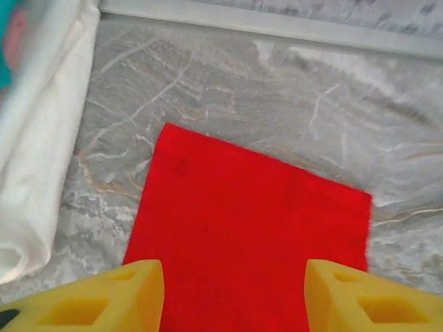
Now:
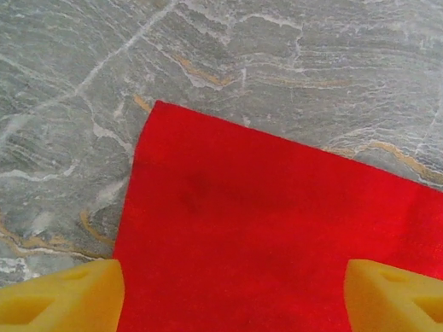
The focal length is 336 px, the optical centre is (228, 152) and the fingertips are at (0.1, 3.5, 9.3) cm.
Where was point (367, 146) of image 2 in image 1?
[267, 148]
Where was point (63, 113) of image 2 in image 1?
[123, 128]
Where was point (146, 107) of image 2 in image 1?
[161, 126]
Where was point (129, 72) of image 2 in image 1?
[153, 111]
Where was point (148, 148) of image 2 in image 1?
[161, 144]
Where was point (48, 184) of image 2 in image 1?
[114, 160]
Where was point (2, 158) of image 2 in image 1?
[94, 147]
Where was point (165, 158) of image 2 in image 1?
[169, 148]
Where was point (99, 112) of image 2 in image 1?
[139, 128]
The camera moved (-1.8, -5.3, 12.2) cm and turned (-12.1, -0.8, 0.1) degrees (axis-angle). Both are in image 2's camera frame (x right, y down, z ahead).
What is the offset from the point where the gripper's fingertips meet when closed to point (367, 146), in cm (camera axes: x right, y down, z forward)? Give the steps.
In image 1: (267, 148)
Lens distortion: small
Without the rotation = (267, 148) rotated by (12.1, 0.8, -0.1) degrees = (273, 76)
Parallax in x = 273 − 367 = -94 px
Pixels from centre = 273 − 228 = 45 px
Depth = (focal length × move right − pixels from centre × move ahead) / parallax = (336 × (-1.8) − 45 × 12.2) / (-94) = (-604.8 − 549) / (-94) = -1153.8 / (-94) = 12.3 cm
Right of the camera = (x − centre x) × depth / focal length = (367 − 228) × 12.3 / 336 = 5.1 cm
Down from the camera = (y − centre y) × depth / focal length = (146 − 152) × 12.3 / 336 = -0.2 cm
Offset = (right, down, depth) − fingertips = (5.1, -0.2, 12.3) − (0.1, 3.5, 9.3) = (5.0, -3.7, 3.0) cm
Between the fingers? no
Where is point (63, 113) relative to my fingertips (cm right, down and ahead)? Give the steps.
In image 1: (123, 128)
Lens distortion: small
Without the rotation = (123, 128) rotated by (12.1, 0.8, -0.1) degrees = (124, 55)
Parallax in x = 124 − 63 = 61 px
Pixels from centre = 124 − 228 = -104 px
Depth = (focal length × move right − pixels from centre × move ahead) / parallax = (336 × (-1.8) − (-104) × 12.2) / 61 = (-604.8 − (-1268.8)) / 61 = 664 / 61 = 10.9 cm
Right of the camera = (x − centre x) × depth / focal length = (63 − 228) × 10.9 / 336 = -5.4 cm
Down from the camera = (y − centre y) × depth / focal length = (113 − 152) × 10.9 / 336 = -1.3 cm
Offset = (right, down, depth) − fingertips = (-5.4, -1.3, 10.9) − (0.1, 3.5, 9.3) = (-5.5, -4.8, 1.6) cm
Between the fingers? no
